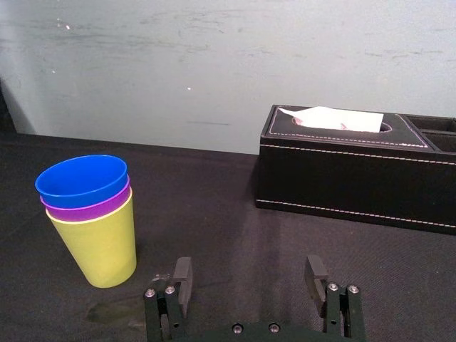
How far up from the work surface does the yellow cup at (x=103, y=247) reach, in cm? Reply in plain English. The yellow cup at (x=103, y=247) stands 7.9 cm high.
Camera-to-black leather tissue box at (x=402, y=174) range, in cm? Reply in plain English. The image puts the black leather tissue box at (x=402, y=174) at a depth of 28.3 cm.
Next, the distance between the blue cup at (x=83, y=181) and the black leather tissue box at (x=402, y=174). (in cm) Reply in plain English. The segment joining the blue cup at (x=83, y=181) and the black leather tissue box at (x=402, y=174) has a length of 30.4 cm.
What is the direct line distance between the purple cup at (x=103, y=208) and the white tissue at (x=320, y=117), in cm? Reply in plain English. A string stretched from the purple cup at (x=103, y=208) to the white tissue at (x=320, y=117) would measure 25.9 cm.
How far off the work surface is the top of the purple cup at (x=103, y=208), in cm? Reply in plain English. Measured up from the work surface, the highest point of the purple cup at (x=103, y=208) is at 9.2 cm.
